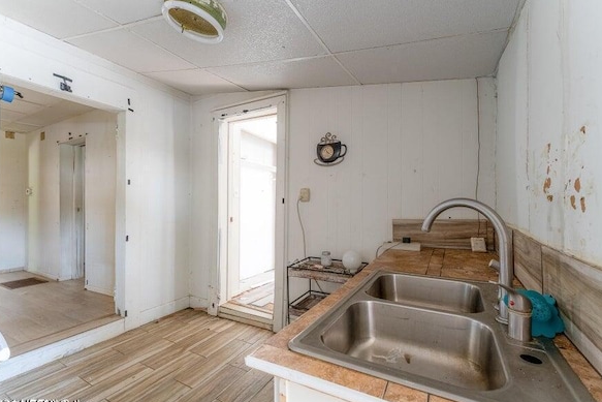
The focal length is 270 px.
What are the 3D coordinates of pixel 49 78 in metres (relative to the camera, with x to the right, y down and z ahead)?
(-1.88, -0.92, 2.08)

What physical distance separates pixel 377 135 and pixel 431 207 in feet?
2.59

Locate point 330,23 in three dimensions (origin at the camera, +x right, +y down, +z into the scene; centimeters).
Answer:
(19, -108, 165)

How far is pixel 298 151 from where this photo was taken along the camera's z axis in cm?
274

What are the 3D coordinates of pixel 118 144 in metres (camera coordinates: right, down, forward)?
(-1.75, -0.55, 2.66)

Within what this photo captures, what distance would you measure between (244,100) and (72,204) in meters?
3.34

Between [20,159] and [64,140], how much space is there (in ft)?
4.92

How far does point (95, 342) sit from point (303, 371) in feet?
8.73

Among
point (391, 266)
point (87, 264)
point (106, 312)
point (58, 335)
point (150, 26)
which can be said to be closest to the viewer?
point (391, 266)

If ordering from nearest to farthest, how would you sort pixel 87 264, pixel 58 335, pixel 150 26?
pixel 150 26, pixel 58 335, pixel 87 264

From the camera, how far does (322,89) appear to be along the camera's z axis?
2.65 meters

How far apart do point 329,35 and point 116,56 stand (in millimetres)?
1802

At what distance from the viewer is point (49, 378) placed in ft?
6.31

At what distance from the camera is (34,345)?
2.10m

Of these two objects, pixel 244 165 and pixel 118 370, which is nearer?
pixel 118 370

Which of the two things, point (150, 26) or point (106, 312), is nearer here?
point (150, 26)

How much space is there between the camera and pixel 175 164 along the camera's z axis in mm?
3146

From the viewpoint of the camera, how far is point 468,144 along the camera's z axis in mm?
2160

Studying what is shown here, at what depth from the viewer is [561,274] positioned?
2.52 ft

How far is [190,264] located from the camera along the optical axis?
3283 mm

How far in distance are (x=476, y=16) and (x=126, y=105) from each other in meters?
2.87

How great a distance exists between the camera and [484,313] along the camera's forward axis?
86 centimetres

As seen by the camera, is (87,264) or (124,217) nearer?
(124,217)
